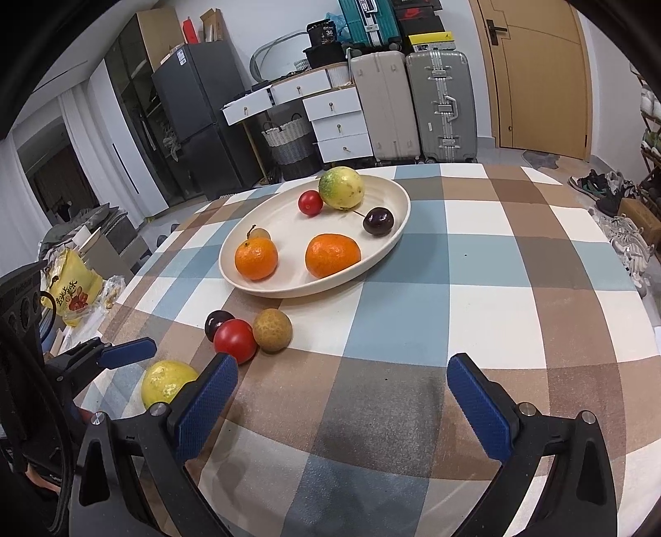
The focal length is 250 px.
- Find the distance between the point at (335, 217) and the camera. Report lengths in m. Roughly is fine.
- Its depth is about 0.31 m.
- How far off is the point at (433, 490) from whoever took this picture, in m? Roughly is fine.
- 0.10 m from the camera.
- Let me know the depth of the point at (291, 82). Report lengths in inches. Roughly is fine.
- It's 52 in away.
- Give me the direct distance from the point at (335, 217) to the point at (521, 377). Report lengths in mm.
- Somewhere around 265 mm.
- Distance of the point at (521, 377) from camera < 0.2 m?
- yes
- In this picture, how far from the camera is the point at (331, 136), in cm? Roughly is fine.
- It's about 163 cm away.
